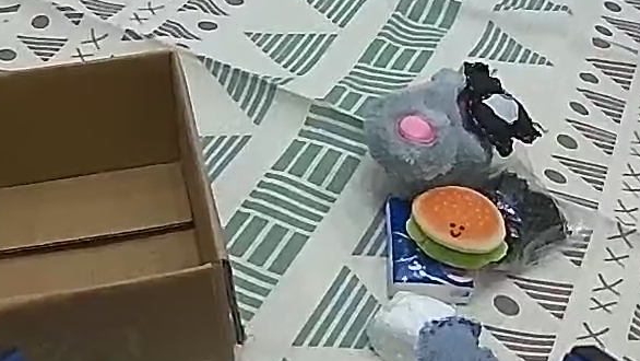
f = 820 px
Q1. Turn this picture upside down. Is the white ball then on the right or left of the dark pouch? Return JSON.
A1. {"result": "right"}

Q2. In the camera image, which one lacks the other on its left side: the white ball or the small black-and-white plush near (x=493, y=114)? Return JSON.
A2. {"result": "the white ball"}

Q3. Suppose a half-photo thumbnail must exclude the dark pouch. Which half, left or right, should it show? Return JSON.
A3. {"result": "left"}

